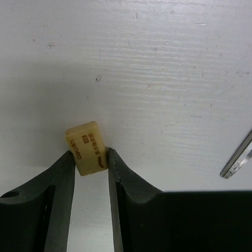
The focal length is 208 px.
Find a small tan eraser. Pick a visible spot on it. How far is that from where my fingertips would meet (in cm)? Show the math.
Where the fingertips would meet: at (91, 154), depth ≈ 14.9 cm
Small tan eraser: at (85, 147), depth ≈ 13.8 cm
Ahead = object depth - fingertip depth = 13.8 - 14.9 = -1.1 cm
Right of the fingertips ≈ -0.4 cm
Down from the fingertips ≈ -0.6 cm
Total distance = sqrt(ahead^2 + right^2 + down^2) = sqrt((-1.1)^2 + (-0.4)^2 + (-0.6)^2) = 1.3 cm
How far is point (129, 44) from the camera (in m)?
0.12
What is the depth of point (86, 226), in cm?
18.1
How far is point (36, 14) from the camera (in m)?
0.12
